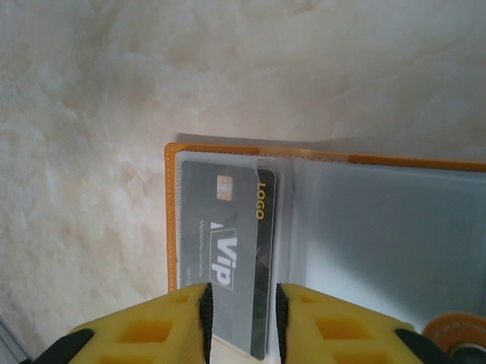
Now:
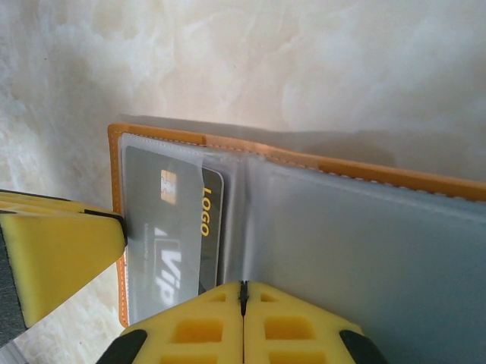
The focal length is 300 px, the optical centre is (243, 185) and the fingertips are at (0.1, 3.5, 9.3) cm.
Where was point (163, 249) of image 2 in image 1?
[219, 238]
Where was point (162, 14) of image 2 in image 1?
[235, 58]
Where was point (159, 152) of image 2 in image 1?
[216, 162]
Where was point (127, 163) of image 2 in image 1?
[184, 174]
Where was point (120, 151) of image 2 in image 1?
[176, 164]
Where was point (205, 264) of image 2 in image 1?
[261, 242]
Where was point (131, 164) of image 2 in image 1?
[188, 174]
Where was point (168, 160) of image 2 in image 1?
[225, 167]
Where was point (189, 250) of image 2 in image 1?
[245, 234]
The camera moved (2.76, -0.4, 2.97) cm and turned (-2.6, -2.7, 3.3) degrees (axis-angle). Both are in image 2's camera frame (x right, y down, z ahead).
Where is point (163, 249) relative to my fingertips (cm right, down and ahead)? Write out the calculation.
Match in image 1: (219, 238)
Lens distortion: small
With the camera's turn undone = (219, 238) rotated by (2.6, 2.7, -3.3) degrees = (236, 225)
Parallax in x = 236 - 163 = 73 px
Pixels from centre = 236 - 243 = -7 px
Depth = (focal length * move right - pixels from centre * move ahead) / parallax = (300 * 2.76 - (-7) * 2.97) / 73 = (828 - (-20.79)) / 73 = 848.79 / 73 = 11.6 cm
Right of the camera = (x - centre x) * depth / focal length = (163 - 243) * 11.6 / 300 = -3.1 cm
Down from the camera = (y - centre y) * depth / focal length = (249 - 185) * 11.6 / 300 = 2.5 cm
Offset = (right, down, depth) - fingertips = (-3.1, 2.5, 11.6) - (0.1, 3.5, 9.3) = (-3.2, -1.0, 2.3) cm
Between the fingers? no
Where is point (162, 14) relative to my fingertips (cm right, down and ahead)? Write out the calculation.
Match in image 1: (235, 58)
Lens distortion: small
With the camera's turn undone = (235, 58) rotated by (2.6, 2.7, -3.3) degrees = (241, 42)
Parallax in x = 241 - 162 = 79 px
Pixels from centre = 241 - 243 = -2 px
Depth = (focal length * move right - pixels from centre * move ahead) / parallax = (300 * 2.76 - (-2) * 2.97) / 79 = (828 - (-5.94)) / 79 = 833.94 / 79 = 10.6 cm
Right of the camera = (x - centre x) * depth / focal length = (162 - 243) * 10.6 / 300 = -2.9 cm
Down from the camera = (y - centre y) * depth / focal length = (14 - 185) * 10.6 / 300 = -6.0 cm
Offset = (right, down, depth) - fingertips = (-2.9, -6.0, 10.6) - (0.1, 3.5, 9.3) = (-3.0, -9.5, 1.3) cm
Between the fingers? no
